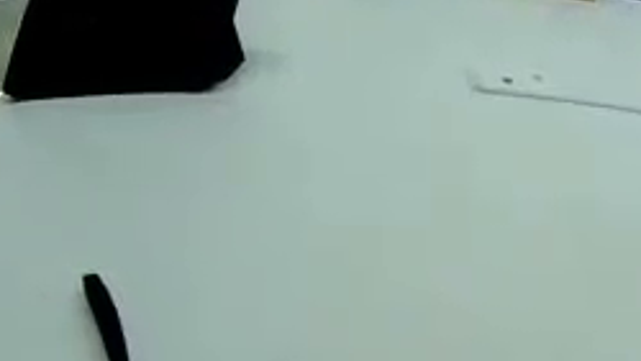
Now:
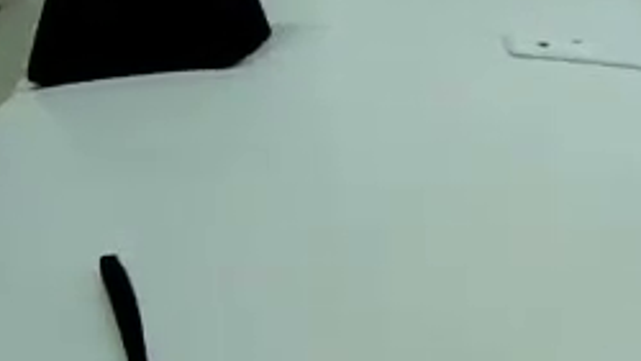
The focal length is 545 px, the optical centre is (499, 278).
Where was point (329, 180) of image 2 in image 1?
[304, 208]
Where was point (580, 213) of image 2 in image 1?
[542, 244]
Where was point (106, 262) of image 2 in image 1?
[89, 281]
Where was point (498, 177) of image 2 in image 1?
[465, 209]
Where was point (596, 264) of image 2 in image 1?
[557, 293]
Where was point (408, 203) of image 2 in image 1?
[380, 232]
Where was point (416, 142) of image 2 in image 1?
[386, 173]
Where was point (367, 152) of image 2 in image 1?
[340, 181]
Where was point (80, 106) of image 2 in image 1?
[56, 123]
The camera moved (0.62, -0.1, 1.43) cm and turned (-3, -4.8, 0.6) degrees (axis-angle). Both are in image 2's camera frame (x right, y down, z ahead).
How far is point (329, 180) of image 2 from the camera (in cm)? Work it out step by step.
Match in image 1: (304, 208)
Lens distortion: too large to triangulate
Depth by eye ≈ 27.2 cm
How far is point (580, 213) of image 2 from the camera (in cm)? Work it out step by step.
Match in image 1: (542, 244)
Lens distortion: small
Without the rotation = (542, 244) rotated by (3, 4.8, -0.6) degrees = (588, 214)
Parallax in x = 588 - 580 = 8 px, too small to triangulate
Depth by eye ≈ 27.2 cm
